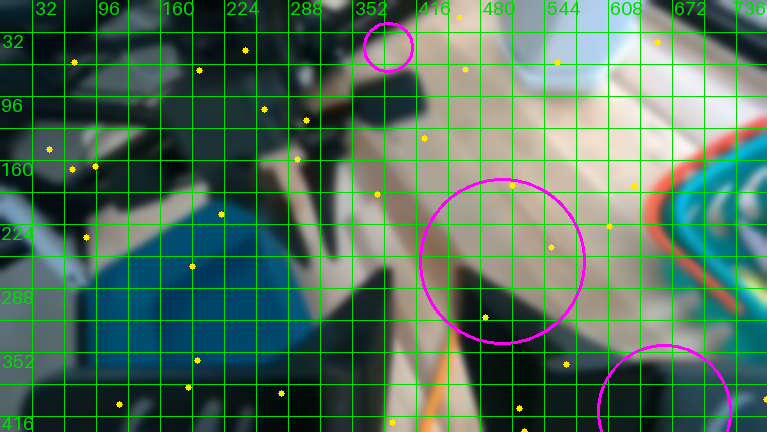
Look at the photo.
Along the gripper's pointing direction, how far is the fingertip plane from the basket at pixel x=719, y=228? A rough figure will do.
Approximately 18 centimetres.

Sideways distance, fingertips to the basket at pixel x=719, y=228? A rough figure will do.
My estimate is 25 centimetres to the right.

